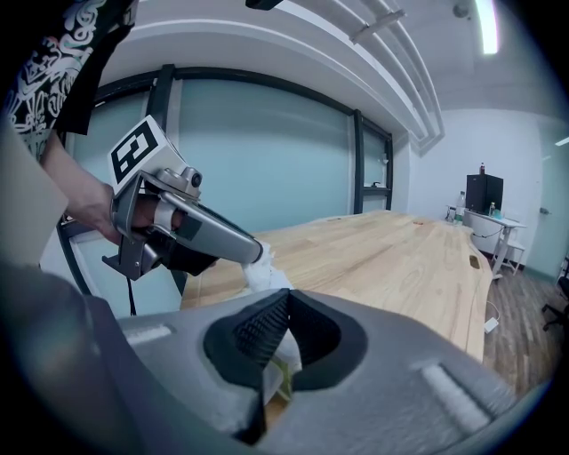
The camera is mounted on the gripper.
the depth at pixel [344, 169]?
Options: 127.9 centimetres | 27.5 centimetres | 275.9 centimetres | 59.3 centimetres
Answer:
127.9 centimetres
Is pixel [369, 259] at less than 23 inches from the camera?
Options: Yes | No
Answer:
Yes
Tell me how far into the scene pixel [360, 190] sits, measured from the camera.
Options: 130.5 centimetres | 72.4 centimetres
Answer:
130.5 centimetres
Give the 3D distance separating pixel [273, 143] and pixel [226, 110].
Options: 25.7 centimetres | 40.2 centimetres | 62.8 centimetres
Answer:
40.2 centimetres
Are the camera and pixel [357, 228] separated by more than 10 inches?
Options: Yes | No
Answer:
Yes
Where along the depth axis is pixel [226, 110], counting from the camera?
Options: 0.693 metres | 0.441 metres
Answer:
0.693 metres
